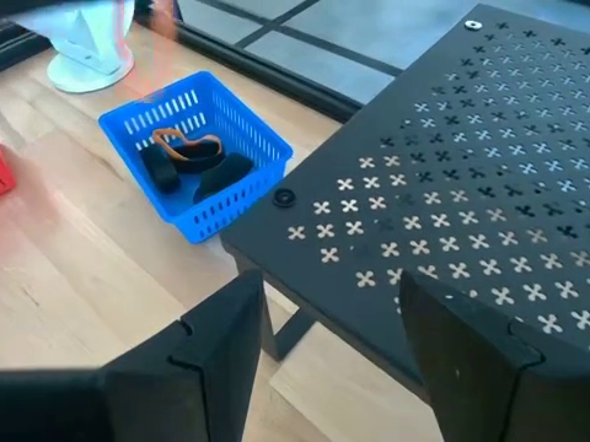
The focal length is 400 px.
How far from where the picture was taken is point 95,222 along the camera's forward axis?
0.360 m

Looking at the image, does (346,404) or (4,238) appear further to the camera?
(4,238)

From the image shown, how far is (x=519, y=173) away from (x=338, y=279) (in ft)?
0.306

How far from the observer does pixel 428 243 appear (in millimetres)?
149

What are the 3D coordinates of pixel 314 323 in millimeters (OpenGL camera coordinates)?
(14, -75, -291)

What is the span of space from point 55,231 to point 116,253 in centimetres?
6.8

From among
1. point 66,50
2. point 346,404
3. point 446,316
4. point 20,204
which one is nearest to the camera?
point 446,316

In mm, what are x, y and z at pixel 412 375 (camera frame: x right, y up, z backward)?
(36, -47, -122)

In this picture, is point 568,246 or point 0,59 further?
point 0,59

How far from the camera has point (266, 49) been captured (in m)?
2.056

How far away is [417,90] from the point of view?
20.3 centimetres

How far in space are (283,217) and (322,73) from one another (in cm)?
188.8

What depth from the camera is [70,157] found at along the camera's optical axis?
413 millimetres

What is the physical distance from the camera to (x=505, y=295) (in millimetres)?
135

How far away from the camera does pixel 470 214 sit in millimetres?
156

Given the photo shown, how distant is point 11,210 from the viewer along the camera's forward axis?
14.77 inches

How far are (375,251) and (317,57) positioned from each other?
2029 mm

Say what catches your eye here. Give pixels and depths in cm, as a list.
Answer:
- blue tray (197, 155): 38.3 cm
